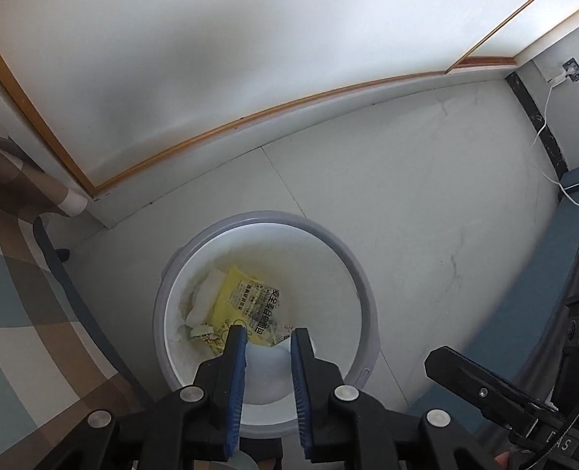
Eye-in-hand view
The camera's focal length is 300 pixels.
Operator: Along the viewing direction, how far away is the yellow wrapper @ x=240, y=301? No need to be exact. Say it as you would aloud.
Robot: Forty-three centimetres
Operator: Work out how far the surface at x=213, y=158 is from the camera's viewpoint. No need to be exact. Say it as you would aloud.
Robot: Forty-five centimetres
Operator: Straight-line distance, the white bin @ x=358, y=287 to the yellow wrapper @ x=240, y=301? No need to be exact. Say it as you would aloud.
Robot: Twenty centimetres
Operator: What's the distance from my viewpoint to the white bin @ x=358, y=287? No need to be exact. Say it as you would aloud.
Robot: Twenty-nine centimetres
